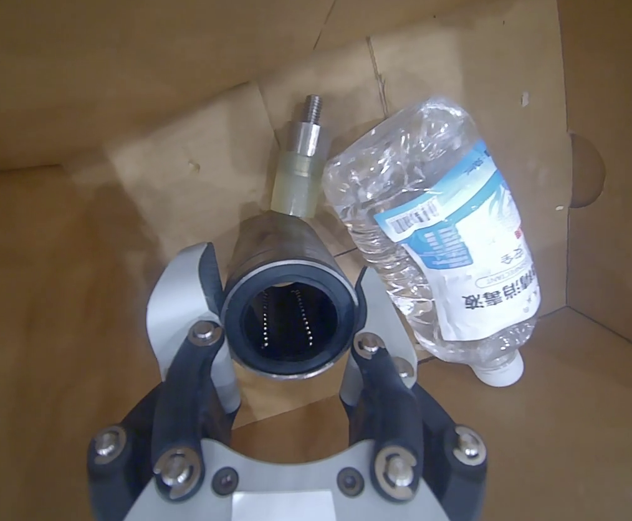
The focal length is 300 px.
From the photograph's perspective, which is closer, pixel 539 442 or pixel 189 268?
pixel 189 268

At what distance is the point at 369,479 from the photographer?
61mm

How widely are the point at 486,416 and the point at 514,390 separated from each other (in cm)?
2.7

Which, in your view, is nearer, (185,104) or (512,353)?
(185,104)

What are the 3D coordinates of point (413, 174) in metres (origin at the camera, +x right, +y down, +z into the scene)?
(0.041, -0.036, 0.130)

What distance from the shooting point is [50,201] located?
0.129 metres

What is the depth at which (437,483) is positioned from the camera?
0.222 ft

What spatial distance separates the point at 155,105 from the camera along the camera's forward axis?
122mm

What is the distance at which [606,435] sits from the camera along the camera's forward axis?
0.150 m

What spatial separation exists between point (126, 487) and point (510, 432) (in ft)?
0.643

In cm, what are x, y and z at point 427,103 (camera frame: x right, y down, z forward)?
(4.7, -6.7, 13.1)

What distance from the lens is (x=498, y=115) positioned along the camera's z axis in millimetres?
181

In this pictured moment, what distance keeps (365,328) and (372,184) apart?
0.067 metres

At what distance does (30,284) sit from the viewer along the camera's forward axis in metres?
0.104

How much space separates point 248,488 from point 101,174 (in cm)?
16.7

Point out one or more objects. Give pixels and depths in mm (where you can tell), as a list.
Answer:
- clear plastic bottle (446, 230)
- metal cylinder (290, 242): 112 mm

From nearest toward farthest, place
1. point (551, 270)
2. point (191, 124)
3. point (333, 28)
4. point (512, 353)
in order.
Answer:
point (333, 28) < point (191, 124) < point (512, 353) < point (551, 270)

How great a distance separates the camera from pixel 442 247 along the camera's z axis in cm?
13.8
